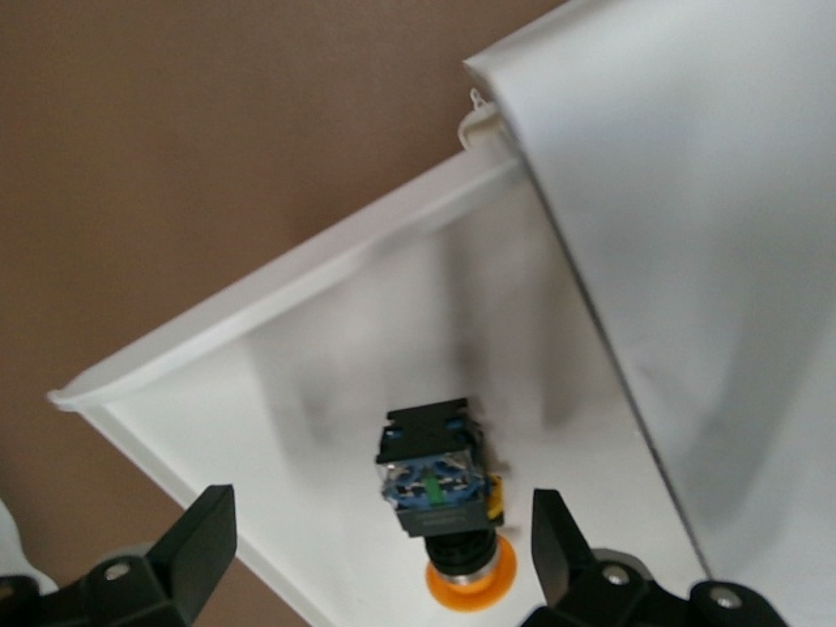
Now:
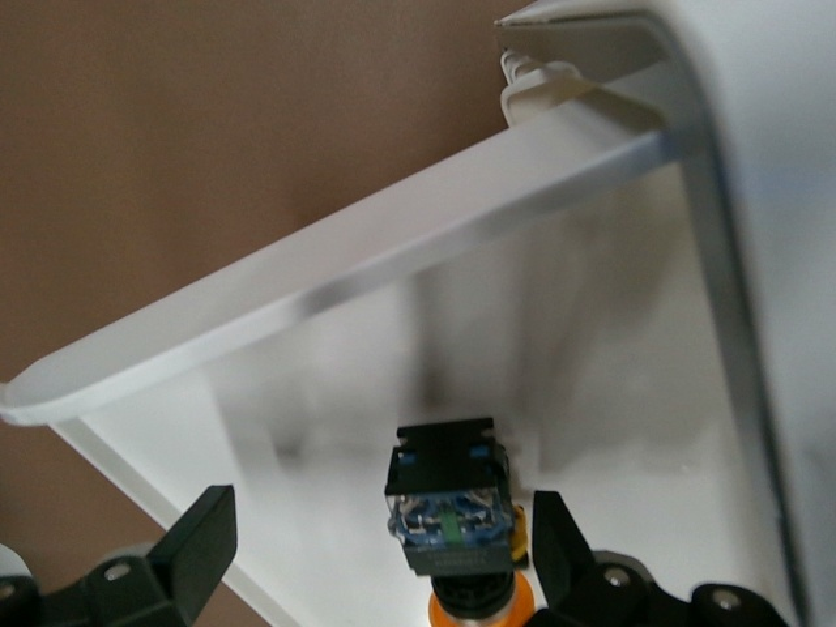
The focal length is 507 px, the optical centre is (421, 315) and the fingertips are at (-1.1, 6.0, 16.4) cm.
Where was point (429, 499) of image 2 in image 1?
[413, 465]
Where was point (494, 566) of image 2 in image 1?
[473, 523]
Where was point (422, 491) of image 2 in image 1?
[406, 458]
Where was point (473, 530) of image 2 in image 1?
[452, 491]
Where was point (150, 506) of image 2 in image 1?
[180, 495]
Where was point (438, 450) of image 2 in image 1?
[420, 425]
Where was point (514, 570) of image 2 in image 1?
[493, 528]
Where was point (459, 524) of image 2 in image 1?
[440, 486]
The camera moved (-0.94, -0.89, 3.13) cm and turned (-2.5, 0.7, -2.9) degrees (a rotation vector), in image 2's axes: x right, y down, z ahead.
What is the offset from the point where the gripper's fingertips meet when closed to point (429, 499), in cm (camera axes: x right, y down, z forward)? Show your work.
In image 1: (413, 465)
Lens distortion: small
Without the rotation = (413, 465) rotated by (2.5, -0.7, 2.9) degrees = (400, 441)
Shift in y = 441 - 499 = -58 px
Pixels from centre = 441 - 315 = 126 px
Depth = (focal length * move down - pixels from centre * move ahead) / shift = (507 * (-0.89) - 126 * 3.13) / (-58) = (-451.23 - 394.38) / (-58) = -845.61 / (-58) = 14.6 cm
Right of the camera = (x - centre x) * depth / focal length = (429 - 421) * 14.6 / 507 = 0.2 cm
Down from the camera = (y - centre y) * depth / focal length = (499 - 315) * 14.6 / 507 = 5.3 cm
From the fingertips = (right, down, depth) - fingertips = (0.2, 5.3, 14.6) - (-1.1, 6.0, 16.4) = (1.3, -0.7, -1.8) cm
If I closed now, would that point be between the fingertips? yes
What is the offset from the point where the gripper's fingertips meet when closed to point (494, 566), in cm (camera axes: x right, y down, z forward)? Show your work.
In image 1: (473, 523)
Lens distortion: small
Without the rotation = (473, 523) rotated by (2.5, -0.7, 2.9) degrees = (456, 500)
Shift in y = 500 - 566 = -66 px
Pixels from centre = 500 - 315 = 185 px
Depth = (focal length * move down - pixels from centre * move ahead) / shift = (507 * (-0.89) - 185 * 3.13) / (-66) = (-451.23 - 579.05) / (-66) = -1030.28 / (-66) = 15.6 cm
Right of the camera = (x - centre x) * depth / focal length = (494 - 421) * 15.6 / 507 = 2.2 cm
Down from the camera = (y - centre y) * depth / focal length = (566 - 315) * 15.6 / 507 = 7.7 cm
From the fingertips = (right, down, depth) - fingertips = (2.2, 7.7, 15.6) - (-1.1, 6.0, 16.4) = (3.3, 1.7, -0.8) cm
If I closed now, would that point be between the fingertips? maybe
